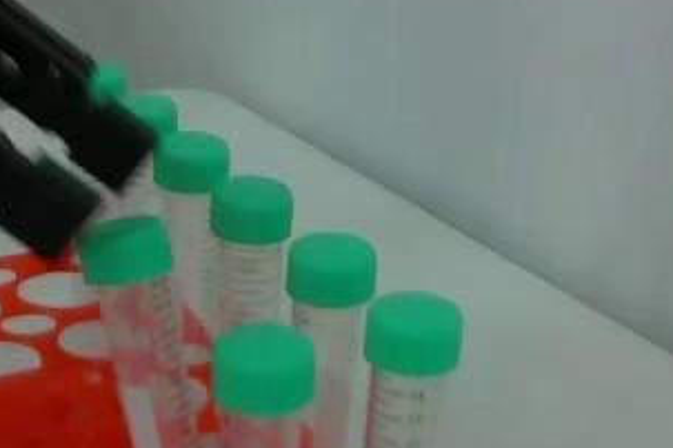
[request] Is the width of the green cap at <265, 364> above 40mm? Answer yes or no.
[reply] no
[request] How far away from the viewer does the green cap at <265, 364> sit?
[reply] approx. 284mm
